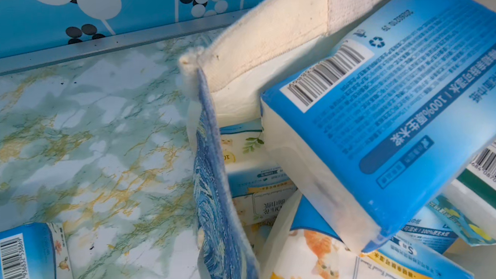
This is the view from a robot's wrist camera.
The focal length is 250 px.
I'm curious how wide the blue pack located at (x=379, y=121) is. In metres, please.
0.083 metres
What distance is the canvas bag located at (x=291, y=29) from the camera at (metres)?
0.124 metres
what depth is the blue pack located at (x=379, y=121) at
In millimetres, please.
120 millimetres
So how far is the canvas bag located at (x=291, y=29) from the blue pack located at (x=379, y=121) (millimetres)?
60 millimetres
